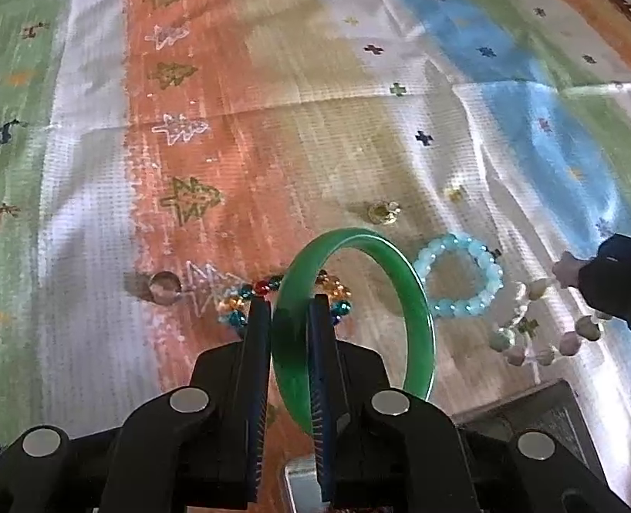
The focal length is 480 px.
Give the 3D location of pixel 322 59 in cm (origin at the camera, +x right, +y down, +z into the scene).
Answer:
(0.8, -17.5, 39.8)

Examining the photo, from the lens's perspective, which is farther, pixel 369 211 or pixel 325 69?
pixel 325 69

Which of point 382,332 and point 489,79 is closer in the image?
point 382,332

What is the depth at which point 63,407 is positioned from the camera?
21.6 cm

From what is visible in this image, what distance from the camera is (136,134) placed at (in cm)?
32.5

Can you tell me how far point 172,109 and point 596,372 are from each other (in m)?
0.364

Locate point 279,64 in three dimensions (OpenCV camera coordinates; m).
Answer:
(-0.030, -0.167, 0.389)

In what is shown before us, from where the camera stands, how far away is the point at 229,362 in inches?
3.73

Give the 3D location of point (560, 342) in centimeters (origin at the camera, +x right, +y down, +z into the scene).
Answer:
(16.0, 6.0, 27.8)

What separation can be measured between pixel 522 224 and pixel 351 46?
0.228m

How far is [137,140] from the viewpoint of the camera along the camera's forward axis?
322 millimetres

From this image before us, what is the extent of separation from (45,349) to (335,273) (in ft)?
0.586

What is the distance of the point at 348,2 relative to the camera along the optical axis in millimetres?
462

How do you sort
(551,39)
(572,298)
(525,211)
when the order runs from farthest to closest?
(551,39) > (525,211) > (572,298)

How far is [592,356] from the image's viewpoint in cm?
27.8

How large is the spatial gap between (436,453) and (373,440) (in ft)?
0.039

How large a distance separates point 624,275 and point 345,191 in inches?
8.76

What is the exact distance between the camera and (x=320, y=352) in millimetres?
96

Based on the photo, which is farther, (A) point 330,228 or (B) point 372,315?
(A) point 330,228

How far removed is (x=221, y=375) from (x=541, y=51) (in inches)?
21.78

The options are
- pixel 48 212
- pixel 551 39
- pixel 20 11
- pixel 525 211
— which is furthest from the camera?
pixel 551 39

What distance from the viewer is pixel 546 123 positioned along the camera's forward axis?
1.328 feet

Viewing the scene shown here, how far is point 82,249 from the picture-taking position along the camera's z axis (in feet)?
0.878
